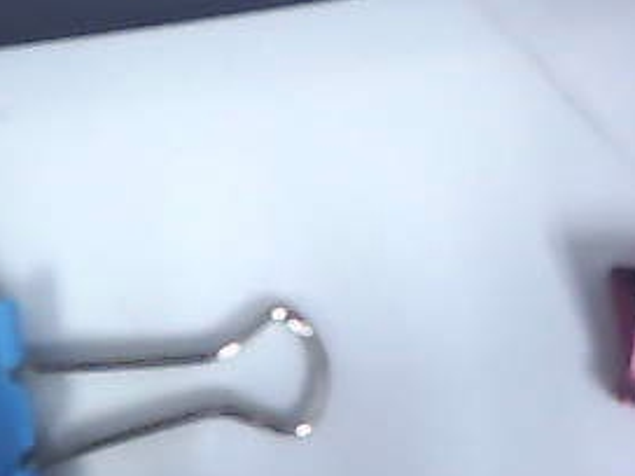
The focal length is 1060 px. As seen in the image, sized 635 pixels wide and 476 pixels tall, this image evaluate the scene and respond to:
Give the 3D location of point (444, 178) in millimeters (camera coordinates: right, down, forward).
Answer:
(15, -7, 123)

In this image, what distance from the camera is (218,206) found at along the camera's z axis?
0.120 m

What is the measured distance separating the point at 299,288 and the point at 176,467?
24 mm

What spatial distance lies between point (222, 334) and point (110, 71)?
0.033m

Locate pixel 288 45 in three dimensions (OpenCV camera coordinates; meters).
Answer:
(-0.003, -0.022, 0.124)

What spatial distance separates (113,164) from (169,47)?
1.5cm

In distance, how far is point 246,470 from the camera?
11.5 centimetres

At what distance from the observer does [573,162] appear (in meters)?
0.125

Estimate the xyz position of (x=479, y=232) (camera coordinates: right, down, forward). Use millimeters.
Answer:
(18, -1, 122)

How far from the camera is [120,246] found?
0.388 feet

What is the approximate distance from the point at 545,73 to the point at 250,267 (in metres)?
0.041

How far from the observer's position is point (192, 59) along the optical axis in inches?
4.83

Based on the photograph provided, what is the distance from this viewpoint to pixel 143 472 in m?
0.114

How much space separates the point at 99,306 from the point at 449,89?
4.8 cm

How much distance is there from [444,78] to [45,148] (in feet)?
0.154

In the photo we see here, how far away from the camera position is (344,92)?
0.406 ft

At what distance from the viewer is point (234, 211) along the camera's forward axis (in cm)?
12.0

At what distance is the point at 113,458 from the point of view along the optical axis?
0.375 ft
